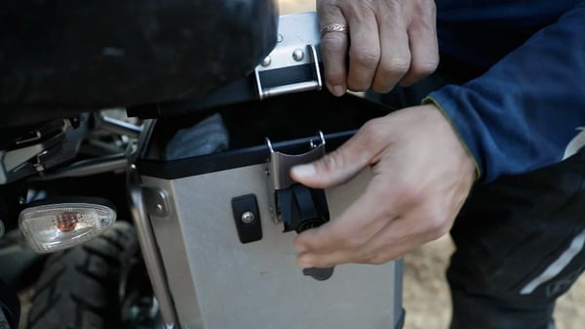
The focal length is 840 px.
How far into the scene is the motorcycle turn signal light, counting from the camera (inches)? 25.8 inches.
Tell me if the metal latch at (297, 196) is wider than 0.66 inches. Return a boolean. True
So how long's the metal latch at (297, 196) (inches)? 4.5 inches.
